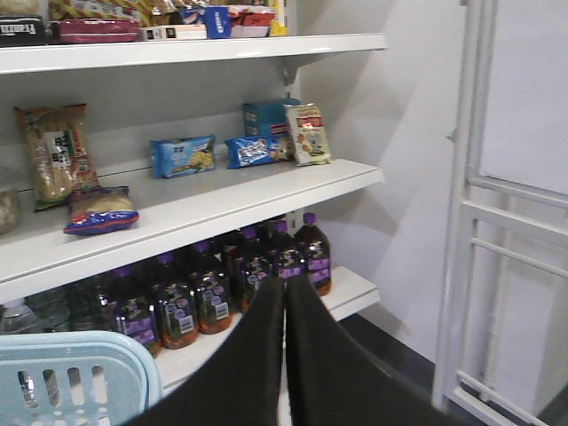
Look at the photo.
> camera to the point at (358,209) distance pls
1395 mm or so.
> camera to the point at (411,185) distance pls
1209 mm or so.
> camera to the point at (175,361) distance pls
873 mm or so.
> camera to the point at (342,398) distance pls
64 mm or so.
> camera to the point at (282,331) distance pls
94 mm or so.
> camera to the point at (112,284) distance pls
889 mm or so.
